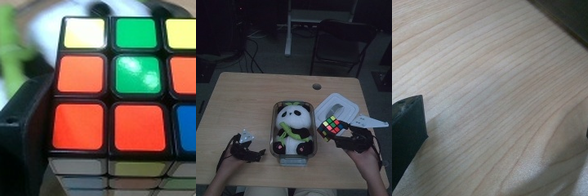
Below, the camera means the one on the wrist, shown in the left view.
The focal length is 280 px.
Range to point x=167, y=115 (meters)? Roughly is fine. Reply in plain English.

The range from the camera to point x=167, y=115 is 0.09 meters.

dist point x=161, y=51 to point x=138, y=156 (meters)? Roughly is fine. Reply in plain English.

A string stretched from point x=161, y=51 to point x=138, y=156 would measure 0.04 meters.

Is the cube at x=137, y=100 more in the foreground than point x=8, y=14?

yes

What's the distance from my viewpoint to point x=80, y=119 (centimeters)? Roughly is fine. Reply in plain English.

Point x=80, y=119 has a depth from the camera of 9 centimeters.

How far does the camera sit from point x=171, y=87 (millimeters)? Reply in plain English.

The distance from the camera to point x=171, y=87 is 93 millimeters.

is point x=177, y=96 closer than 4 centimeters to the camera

no

